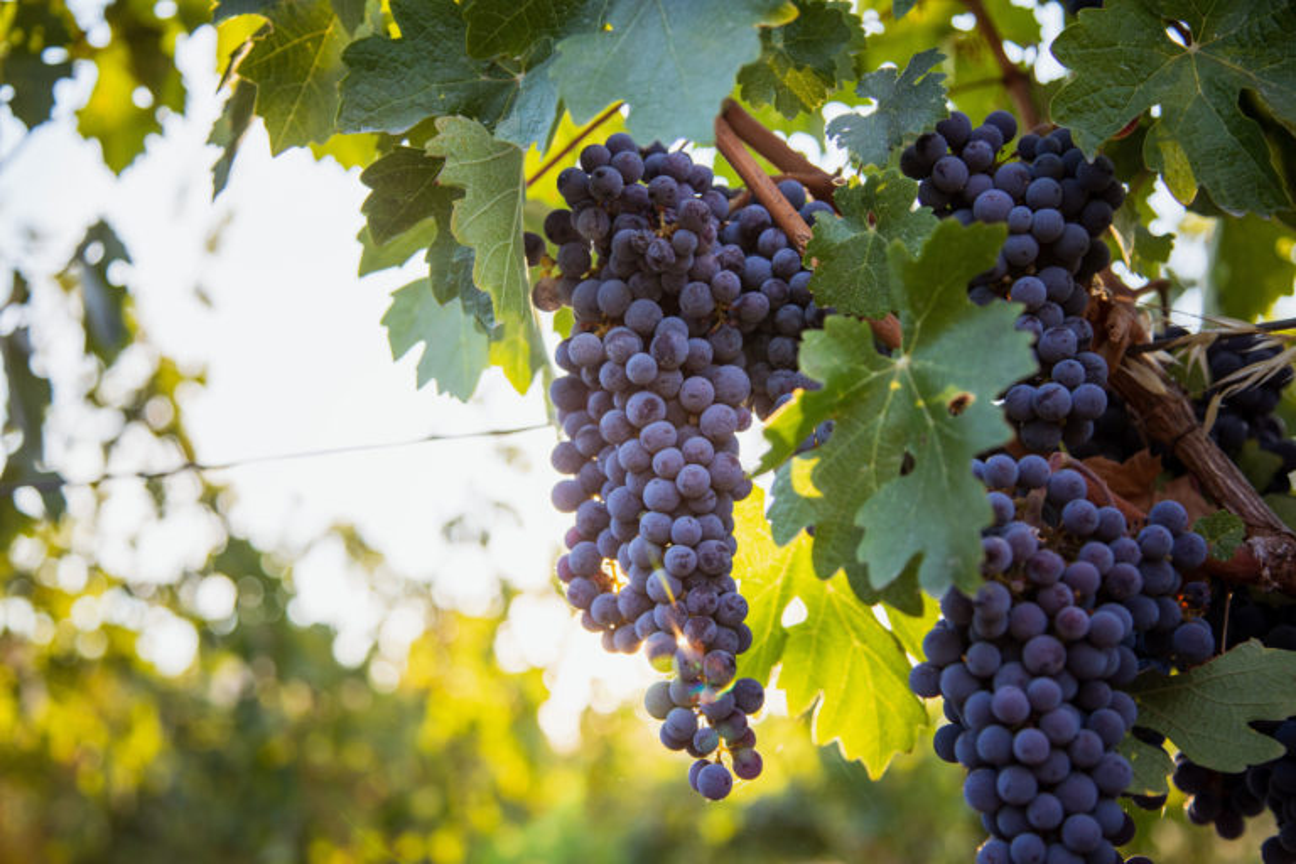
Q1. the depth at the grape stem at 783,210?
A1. 480 millimetres

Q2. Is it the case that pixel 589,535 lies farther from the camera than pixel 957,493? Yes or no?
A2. Yes

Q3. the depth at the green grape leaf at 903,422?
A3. 403 millimetres

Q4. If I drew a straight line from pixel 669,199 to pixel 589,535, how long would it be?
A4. 111 millimetres

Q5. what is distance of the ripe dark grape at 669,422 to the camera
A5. 448 millimetres

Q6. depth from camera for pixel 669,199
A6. 460 millimetres

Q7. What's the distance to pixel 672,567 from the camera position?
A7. 425 millimetres

